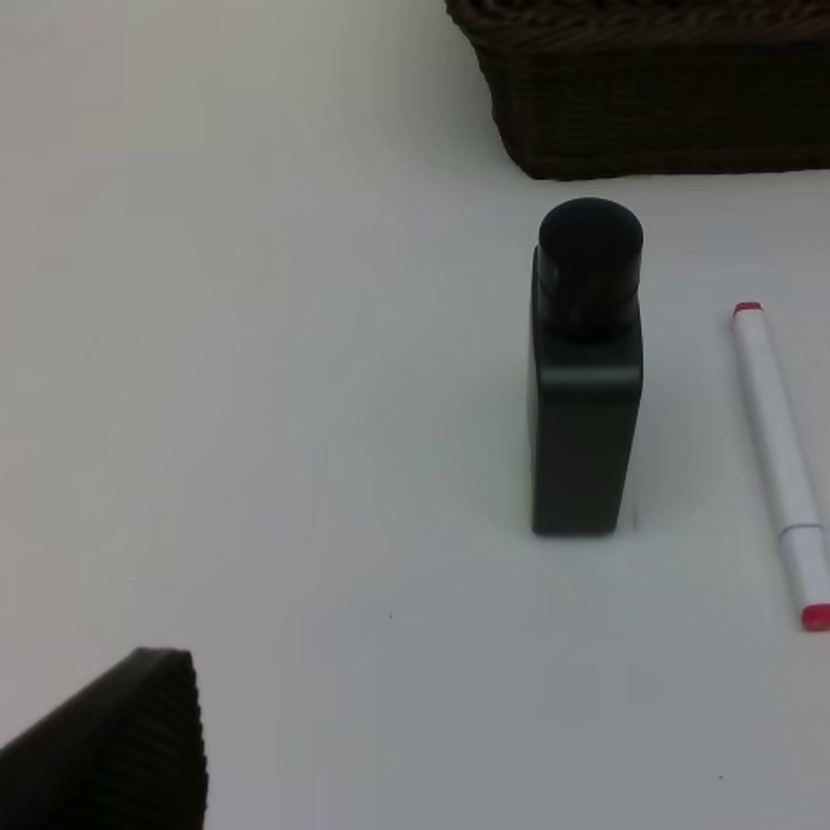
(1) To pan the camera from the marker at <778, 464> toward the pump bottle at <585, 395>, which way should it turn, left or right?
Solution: left
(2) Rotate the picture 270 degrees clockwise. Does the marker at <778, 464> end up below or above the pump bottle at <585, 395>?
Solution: above
